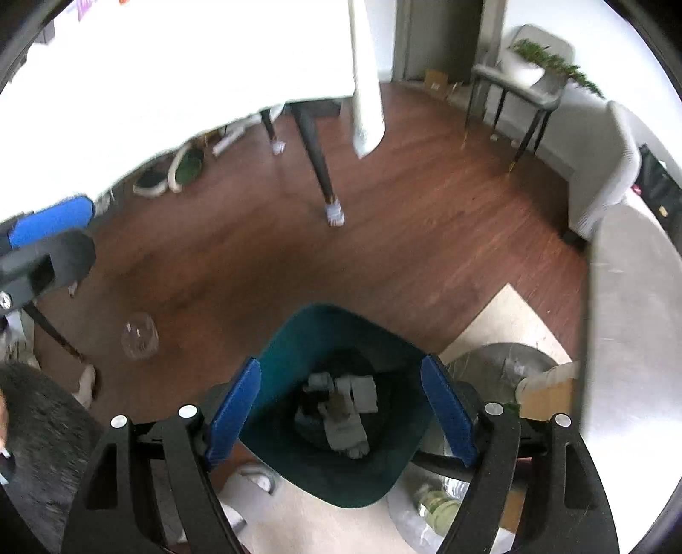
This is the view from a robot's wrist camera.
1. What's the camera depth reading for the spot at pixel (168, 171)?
Looks like 96.2 cm.
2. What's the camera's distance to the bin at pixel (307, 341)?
It's 41.3 cm away.
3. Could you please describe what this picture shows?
A gripper with blue pads is over a dark green bin in a room with a reddish-brown wooden floor, a white-covered table, a chair holding a plant, and other furniture.
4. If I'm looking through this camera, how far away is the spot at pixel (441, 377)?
Estimated at 8.9 cm.
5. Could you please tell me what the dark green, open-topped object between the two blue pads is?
It is a waste bin with some crumpled white material inside.
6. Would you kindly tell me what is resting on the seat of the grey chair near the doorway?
A white pot with a green plant
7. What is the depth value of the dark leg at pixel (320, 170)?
Around 63.1 cm.
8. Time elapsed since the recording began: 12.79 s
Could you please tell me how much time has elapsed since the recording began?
12.79 s
